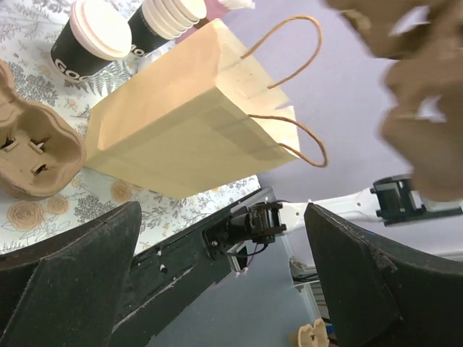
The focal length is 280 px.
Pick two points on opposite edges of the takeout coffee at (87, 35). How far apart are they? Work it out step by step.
Actual size ≈ 12.4 cm
Endpoints: (51, 57), (122, 15)
Size in the image = √((122 − 51)² + (57 − 15)²) = 82 px
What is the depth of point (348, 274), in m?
0.10
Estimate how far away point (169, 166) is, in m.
0.45
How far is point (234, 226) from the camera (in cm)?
65.5
